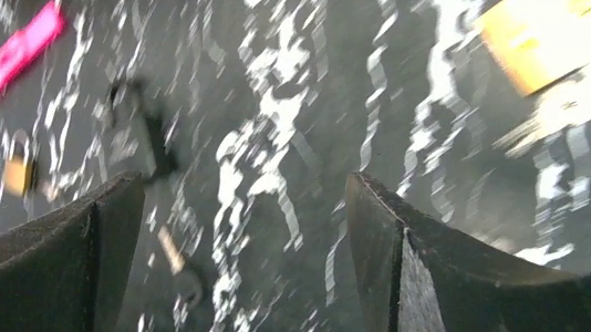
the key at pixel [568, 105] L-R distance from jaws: Right 15.2 centimetres.
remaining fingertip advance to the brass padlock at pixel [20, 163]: 19.6 centimetres.
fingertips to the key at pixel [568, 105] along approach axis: 6.8 centimetres.
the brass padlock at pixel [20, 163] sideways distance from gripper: Left 23.5 centimetres.
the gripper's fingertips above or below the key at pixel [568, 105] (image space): Below.
